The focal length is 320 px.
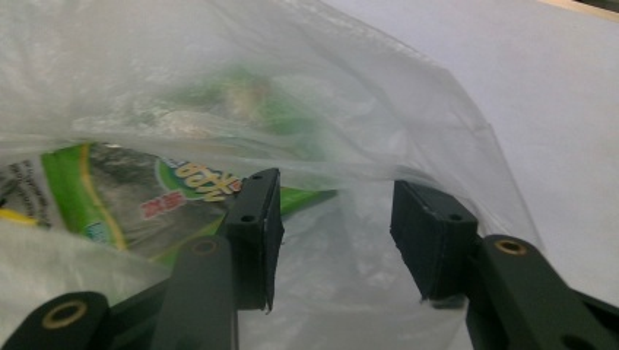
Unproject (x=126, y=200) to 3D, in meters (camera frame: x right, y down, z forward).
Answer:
(-0.090, 0.013, 0.156)

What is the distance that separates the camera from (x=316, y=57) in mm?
229

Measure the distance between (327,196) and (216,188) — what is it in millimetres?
57

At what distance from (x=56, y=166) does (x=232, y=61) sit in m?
0.12

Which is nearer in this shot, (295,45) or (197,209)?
(197,209)

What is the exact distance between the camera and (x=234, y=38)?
0.791 feet

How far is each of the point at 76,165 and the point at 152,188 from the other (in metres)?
0.04

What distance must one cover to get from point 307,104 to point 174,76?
92 millimetres

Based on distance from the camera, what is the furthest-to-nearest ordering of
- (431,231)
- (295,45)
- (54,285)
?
(295,45)
(54,285)
(431,231)

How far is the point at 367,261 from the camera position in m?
0.14

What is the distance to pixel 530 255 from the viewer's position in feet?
0.21

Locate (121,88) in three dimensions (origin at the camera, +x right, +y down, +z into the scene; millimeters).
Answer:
(-120, -56, 202)

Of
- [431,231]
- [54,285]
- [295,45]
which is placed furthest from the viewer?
[295,45]

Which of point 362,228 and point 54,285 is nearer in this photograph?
point 54,285

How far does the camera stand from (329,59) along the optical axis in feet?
0.75

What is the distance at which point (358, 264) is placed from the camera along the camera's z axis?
14.3 cm

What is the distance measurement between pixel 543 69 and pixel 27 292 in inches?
13.31

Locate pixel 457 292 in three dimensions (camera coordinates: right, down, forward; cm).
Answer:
(3.4, 2.7, 7.2)

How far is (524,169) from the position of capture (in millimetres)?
194

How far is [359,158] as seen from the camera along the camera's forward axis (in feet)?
0.59

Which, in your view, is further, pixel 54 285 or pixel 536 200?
pixel 536 200

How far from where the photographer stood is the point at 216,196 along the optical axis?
157 millimetres

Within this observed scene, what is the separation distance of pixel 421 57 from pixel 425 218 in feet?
0.67
